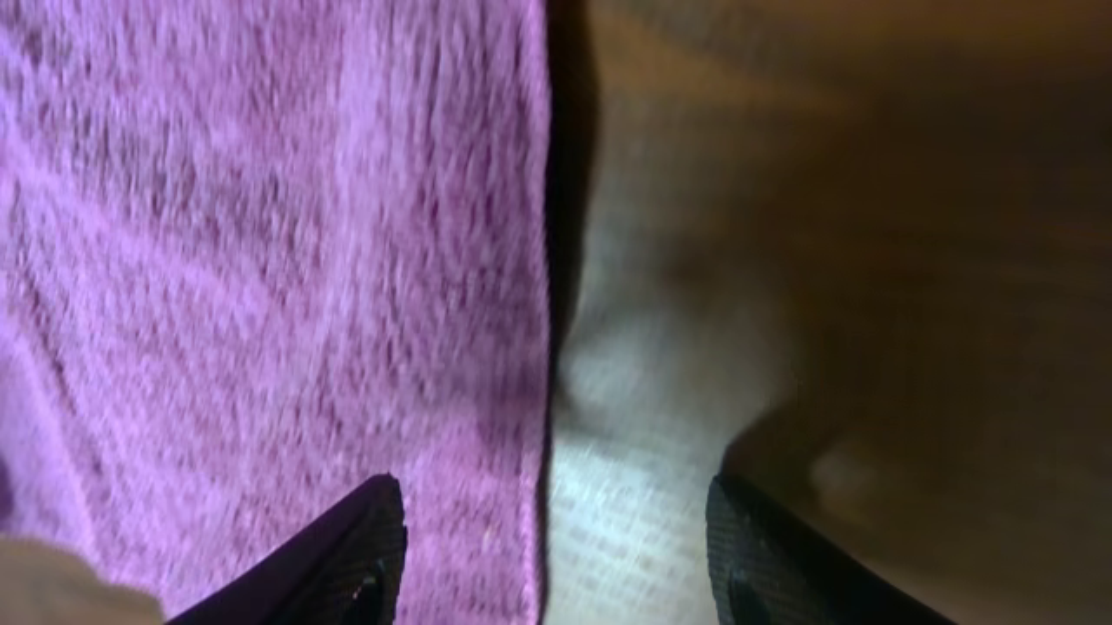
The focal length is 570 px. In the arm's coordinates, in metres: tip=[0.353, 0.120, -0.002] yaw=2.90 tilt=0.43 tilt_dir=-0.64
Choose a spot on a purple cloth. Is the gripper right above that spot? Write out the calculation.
Purple cloth: pixel (275, 315)
Spot straight below the gripper: (577, 478)
Offset right in the picture ≈ -0.071 m
Offset up in the picture ≈ 0.024 m
Picture right, in the arm's axes = (cos(yaw), sin(yaw)) = (cos(2.90), sin(2.90)) = (-0.971, 0.239)
Picture up, in the arm's axes = (-sin(yaw), cos(yaw)) = (-0.239, -0.971)
Move = offset right × picture right + offset up × picture up = -0.071 × (-0.971, 0.239) + 0.024 × (-0.239, -0.971) = (0.063, -0.040) m
Goal = tip + move = (0.353, 0.120) + (0.063, -0.040) = (0.416, 0.080) m
Length of the move = √(0.063² + (-0.040)²) = 0.075 m
Lined up (within 0.02 m)? 0.075 ≥ 0.02, so no
